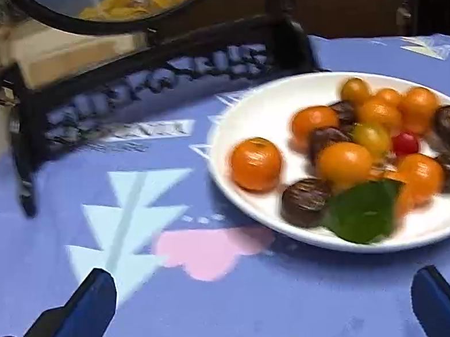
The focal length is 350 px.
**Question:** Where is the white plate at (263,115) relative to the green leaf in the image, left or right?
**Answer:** left

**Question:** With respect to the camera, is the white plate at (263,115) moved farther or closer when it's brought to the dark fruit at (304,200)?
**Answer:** closer

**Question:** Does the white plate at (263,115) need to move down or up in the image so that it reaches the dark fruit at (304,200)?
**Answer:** down

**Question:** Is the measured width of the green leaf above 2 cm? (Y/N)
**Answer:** Y

